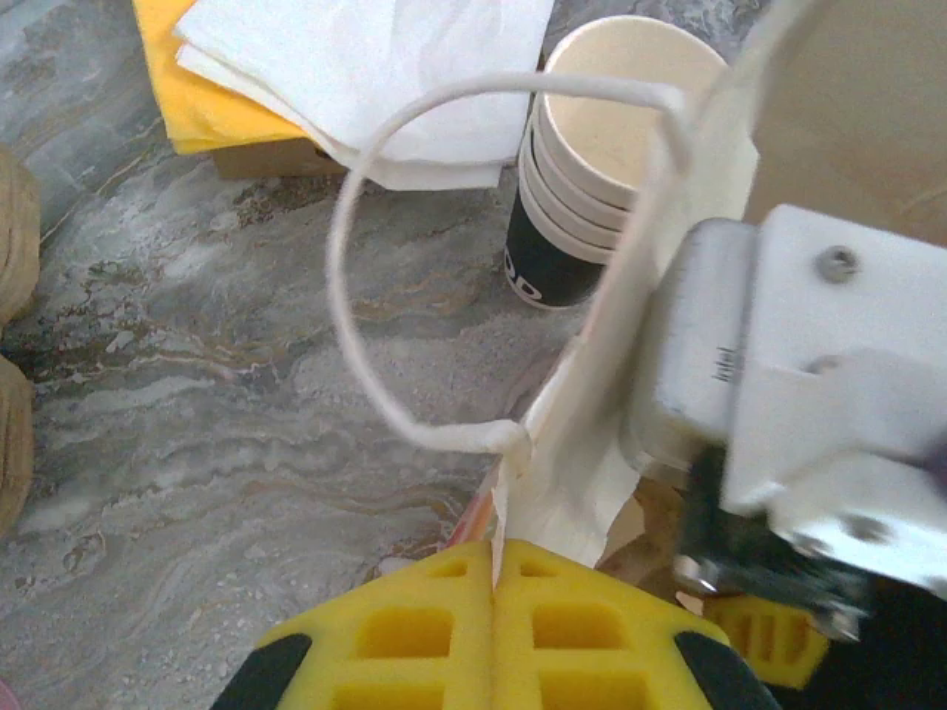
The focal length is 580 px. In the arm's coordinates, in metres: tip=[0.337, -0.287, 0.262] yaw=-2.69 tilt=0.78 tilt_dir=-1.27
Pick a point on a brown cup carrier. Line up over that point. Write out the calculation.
Brown cup carrier: at (18, 185)
Going straight down, the gripper lands at: (427, 558)
Error right in the image ≈ -0.210 m
Error up in the image ≈ 0.175 m
Image right, in the arm's axes = (cos(yaw), sin(yaw)) = (cos(-2.69), sin(-2.69)) = (-0.900, -0.436)
Image up, in the arm's axes = (-sin(yaw), cos(yaw)) = (0.436, -0.900)
Move = error right · image right + error up · image up = -0.210 · (-0.900, -0.436) + 0.175 · (0.436, -0.900) = (0.265, -0.066) m
Target = tip + move = (0.337, -0.287) + (0.265, -0.066) = (0.602, -0.353) m
Distance to move = √(0.265² + (-0.066)²) = 0.273 m
Lined up to begin with (within 0.02 m)? 0.273 ≥ 0.02, so no
